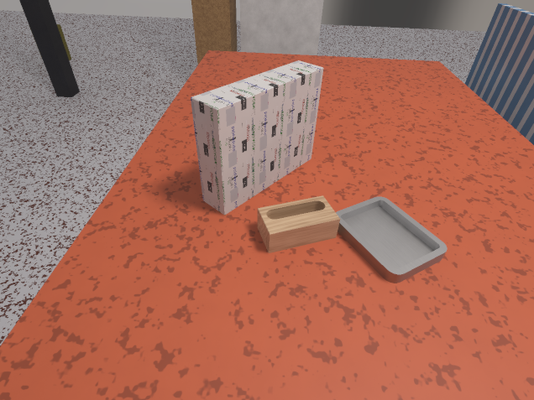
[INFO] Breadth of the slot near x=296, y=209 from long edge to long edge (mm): 17
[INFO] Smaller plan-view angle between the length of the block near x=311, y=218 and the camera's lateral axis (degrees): 18
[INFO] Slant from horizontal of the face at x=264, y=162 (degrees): 90
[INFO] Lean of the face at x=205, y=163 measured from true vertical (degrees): 0
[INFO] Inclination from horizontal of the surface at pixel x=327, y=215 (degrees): 0
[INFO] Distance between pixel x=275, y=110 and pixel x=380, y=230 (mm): 188
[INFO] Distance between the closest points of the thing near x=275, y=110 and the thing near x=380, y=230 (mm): 103
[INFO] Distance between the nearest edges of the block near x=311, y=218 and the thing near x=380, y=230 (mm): 5
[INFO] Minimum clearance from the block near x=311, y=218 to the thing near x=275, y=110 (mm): 42
